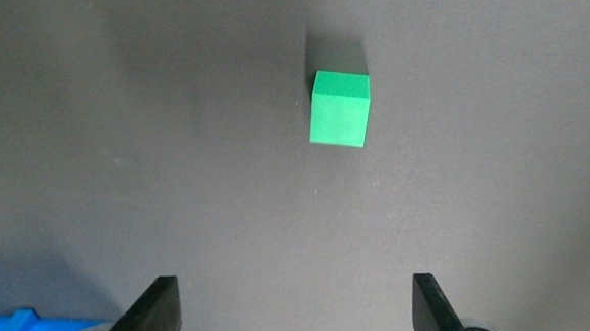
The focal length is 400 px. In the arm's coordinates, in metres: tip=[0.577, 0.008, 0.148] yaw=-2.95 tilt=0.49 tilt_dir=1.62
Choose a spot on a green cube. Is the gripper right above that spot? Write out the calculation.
Green cube: at (341, 94)
Going straight down, the gripper lands at: (321, 126)
Gap right in the image ≈ 0.015 m
Gap up in the image ≈ 0.039 m
Image right, in the arm's axes = (cos(yaw), sin(yaw)) = (cos(-2.95), sin(-2.95)) = (-0.982, -0.190)
Image up, in the arm's axes = (-sin(yaw), cos(yaw)) = (0.190, -0.982)
Move = gap right × image right + gap up × image up = 0.015 × (-0.982, -0.190) + 0.039 × (0.190, -0.982) = (-0.007, -0.041) m
Goal = tip + move = (0.577, 0.008) + (-0.007, -0.041) = (0.570, -0.033) m
Distance to move = √((-0.007)² + (-0.041)²) = 0.042 m
Lined up (within 0.02 m)? 0.042 ≥ 0.02, so no
